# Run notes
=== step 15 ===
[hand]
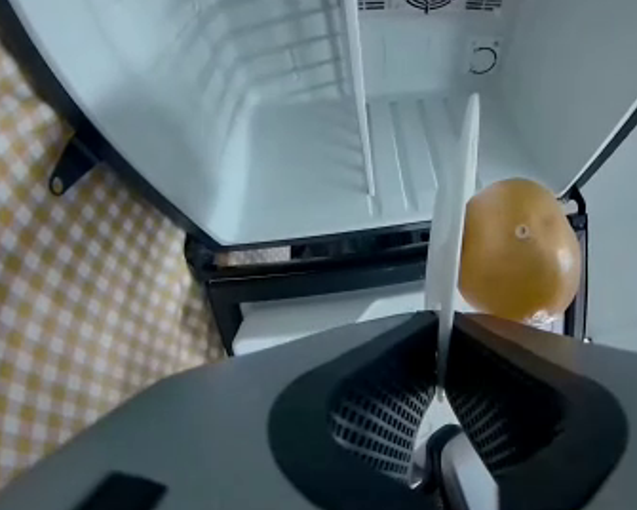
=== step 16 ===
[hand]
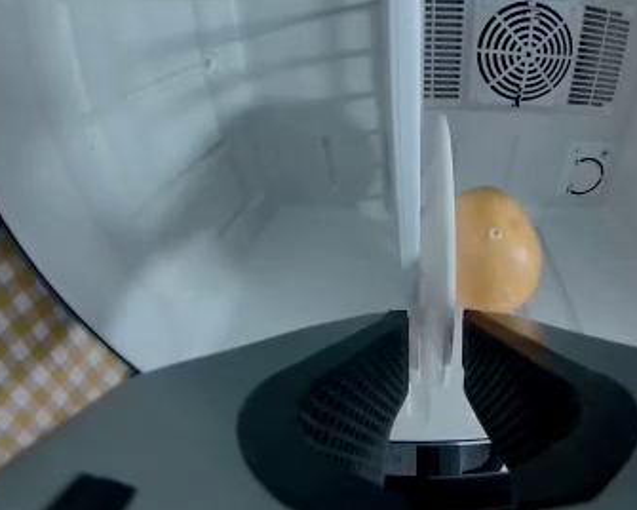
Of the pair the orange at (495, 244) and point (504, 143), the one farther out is point (504, 143).
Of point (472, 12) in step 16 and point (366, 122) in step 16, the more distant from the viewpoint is point (366, 122) in step 16.
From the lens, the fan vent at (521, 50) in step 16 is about 13.8 centimeters away.
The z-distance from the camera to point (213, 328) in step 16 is 25.2 centimeters.
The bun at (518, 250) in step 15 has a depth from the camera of 9.9 centimeters.
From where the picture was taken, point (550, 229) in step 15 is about 9.5 centimeters away.
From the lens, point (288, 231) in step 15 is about 33.6 centimeters away.
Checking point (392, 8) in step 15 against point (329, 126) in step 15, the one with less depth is point (392, 8) in step 15.
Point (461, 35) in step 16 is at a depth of 15.3 centimeters.
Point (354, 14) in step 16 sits 17.3 centimeters from the camera.
